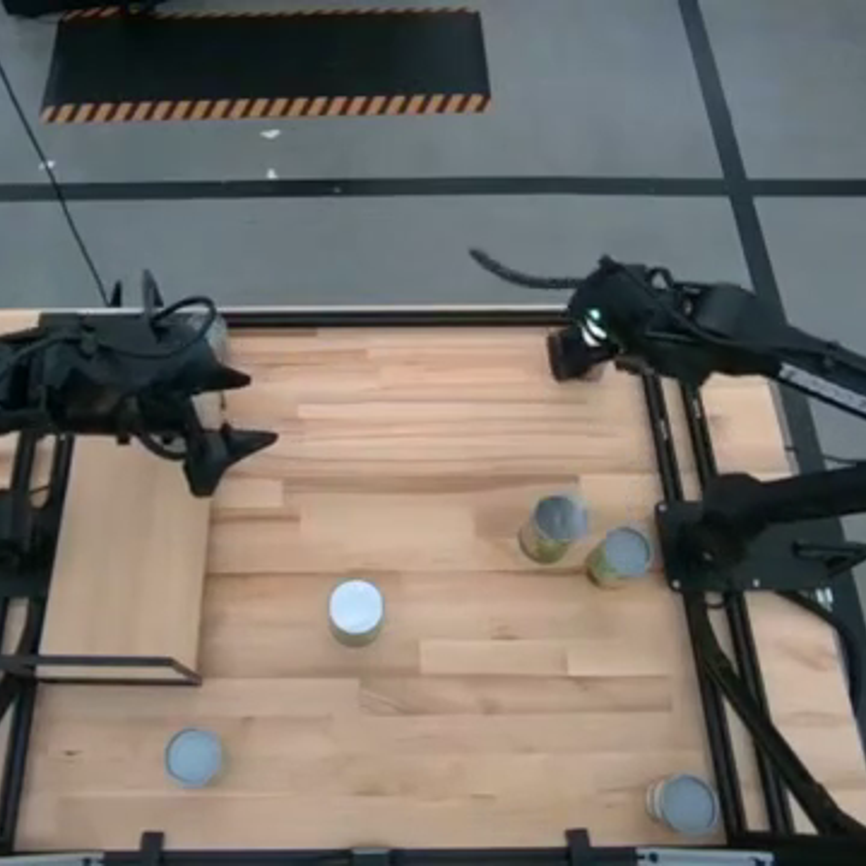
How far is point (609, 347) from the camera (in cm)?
86.4
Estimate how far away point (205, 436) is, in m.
0.66
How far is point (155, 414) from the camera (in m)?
0.68
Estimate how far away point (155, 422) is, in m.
0.68
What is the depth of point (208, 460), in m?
0.65
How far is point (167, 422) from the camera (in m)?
0.69
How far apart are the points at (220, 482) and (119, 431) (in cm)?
9.9
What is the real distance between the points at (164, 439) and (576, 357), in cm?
46.5
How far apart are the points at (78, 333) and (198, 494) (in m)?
0.18
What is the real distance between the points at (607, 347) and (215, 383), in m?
0.44
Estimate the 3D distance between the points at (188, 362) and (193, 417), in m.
0.07
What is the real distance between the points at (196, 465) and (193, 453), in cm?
1.1
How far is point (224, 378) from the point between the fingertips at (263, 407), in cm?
5.0
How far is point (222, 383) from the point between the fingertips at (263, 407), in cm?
5.1
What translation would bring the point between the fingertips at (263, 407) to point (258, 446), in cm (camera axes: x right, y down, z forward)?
0.0, 3.8, -3.7
